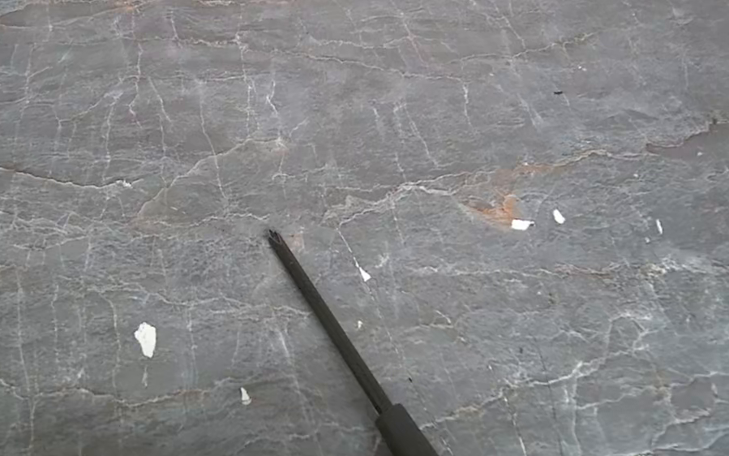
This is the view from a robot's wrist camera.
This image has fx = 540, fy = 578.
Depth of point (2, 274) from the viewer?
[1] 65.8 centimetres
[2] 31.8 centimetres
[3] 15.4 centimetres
3

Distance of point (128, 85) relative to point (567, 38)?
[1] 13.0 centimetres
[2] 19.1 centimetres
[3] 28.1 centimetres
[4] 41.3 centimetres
2

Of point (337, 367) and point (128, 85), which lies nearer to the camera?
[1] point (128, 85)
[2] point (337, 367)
2

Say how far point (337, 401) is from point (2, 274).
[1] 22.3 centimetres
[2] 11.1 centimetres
2

